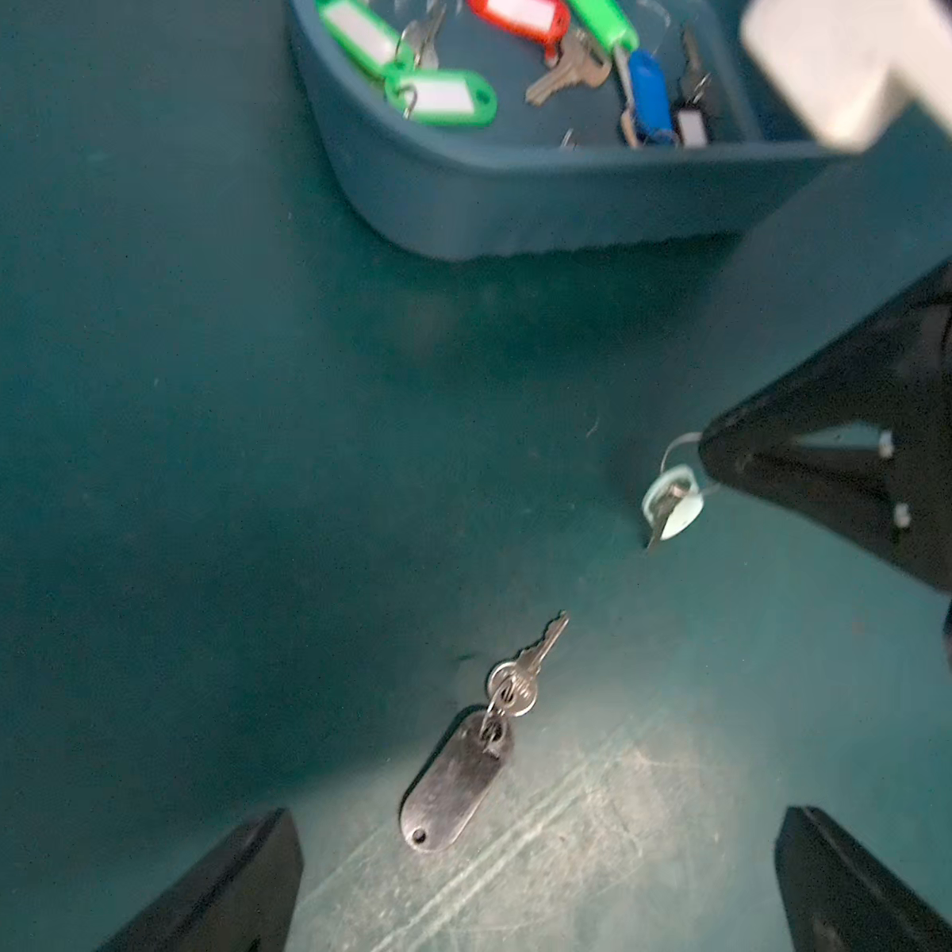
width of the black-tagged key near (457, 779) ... 2 centimetres
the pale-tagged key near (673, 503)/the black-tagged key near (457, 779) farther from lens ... the pale-tagged key
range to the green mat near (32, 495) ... 16 centimetres
